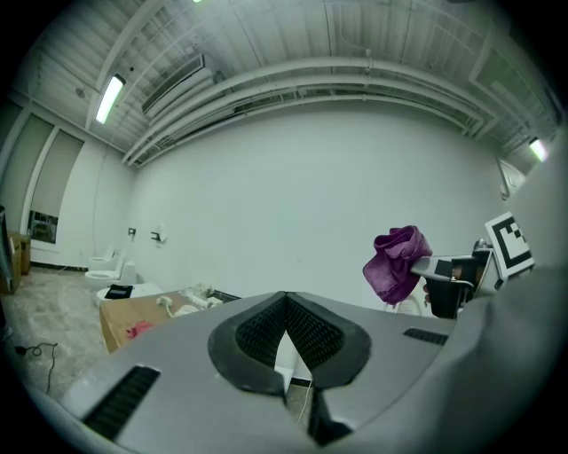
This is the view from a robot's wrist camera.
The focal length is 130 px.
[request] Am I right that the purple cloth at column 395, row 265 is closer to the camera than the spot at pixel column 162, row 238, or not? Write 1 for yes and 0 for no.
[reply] 1
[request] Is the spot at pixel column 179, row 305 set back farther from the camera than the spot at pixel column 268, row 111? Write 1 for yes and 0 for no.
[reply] 0
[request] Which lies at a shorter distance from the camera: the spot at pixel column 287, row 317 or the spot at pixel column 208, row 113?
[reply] The spot at pixel column 287, row 317
